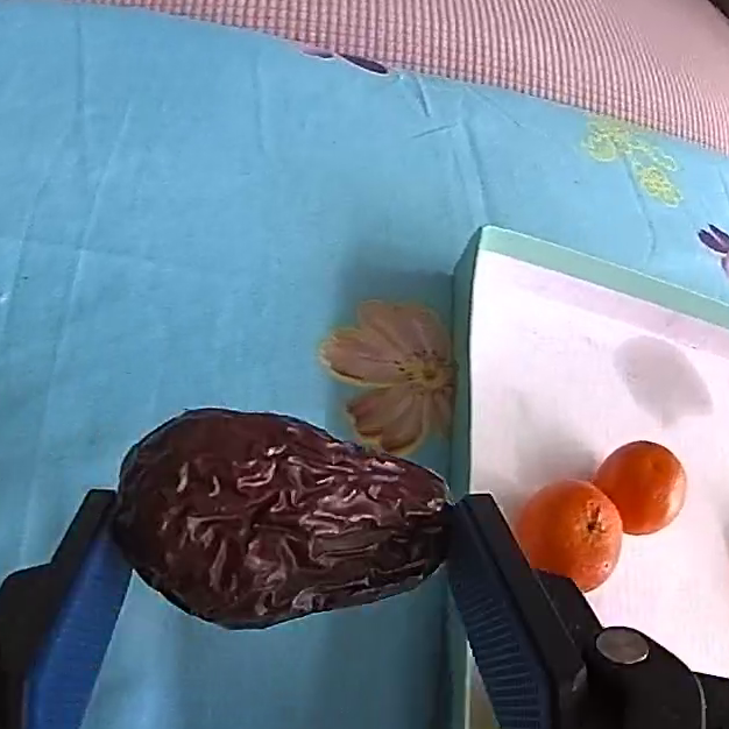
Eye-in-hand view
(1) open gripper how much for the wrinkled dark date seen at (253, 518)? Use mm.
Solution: Around 33 mm, I'd say.
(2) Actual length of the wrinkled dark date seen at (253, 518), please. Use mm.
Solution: 53 mm end to end.
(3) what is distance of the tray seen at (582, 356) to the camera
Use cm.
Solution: 29.6 cm or so.
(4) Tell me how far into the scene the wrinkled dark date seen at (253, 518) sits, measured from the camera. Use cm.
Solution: It's roughly 10.3 cm from the lens.
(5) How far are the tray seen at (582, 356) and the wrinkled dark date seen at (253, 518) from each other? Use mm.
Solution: It comes to 237 mm.
